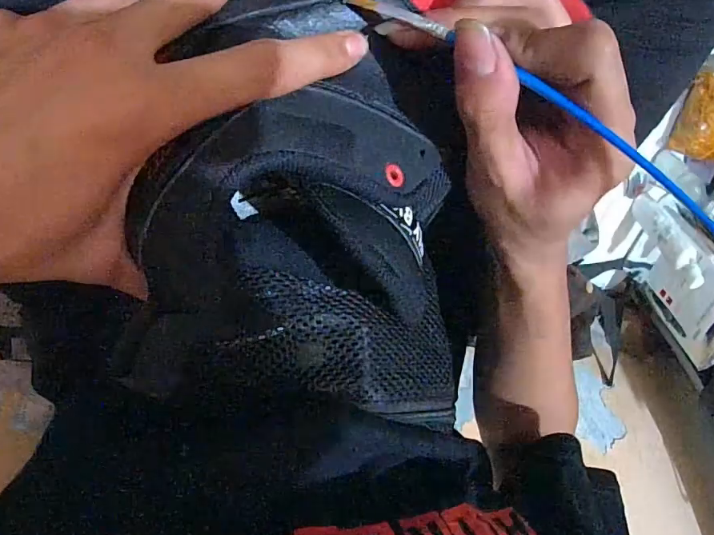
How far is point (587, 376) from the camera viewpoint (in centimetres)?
80.9

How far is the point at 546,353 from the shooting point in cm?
28.4

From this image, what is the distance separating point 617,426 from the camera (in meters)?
0.742

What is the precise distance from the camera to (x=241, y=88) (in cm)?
13.9

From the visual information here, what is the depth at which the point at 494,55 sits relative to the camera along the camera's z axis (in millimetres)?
138

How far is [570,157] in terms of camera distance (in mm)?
161

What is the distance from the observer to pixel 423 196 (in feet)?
0.617

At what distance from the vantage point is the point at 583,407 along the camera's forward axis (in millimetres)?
746

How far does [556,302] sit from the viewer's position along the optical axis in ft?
0.856

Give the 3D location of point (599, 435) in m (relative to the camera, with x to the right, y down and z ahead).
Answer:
(0.414, 0.255, 0.702)
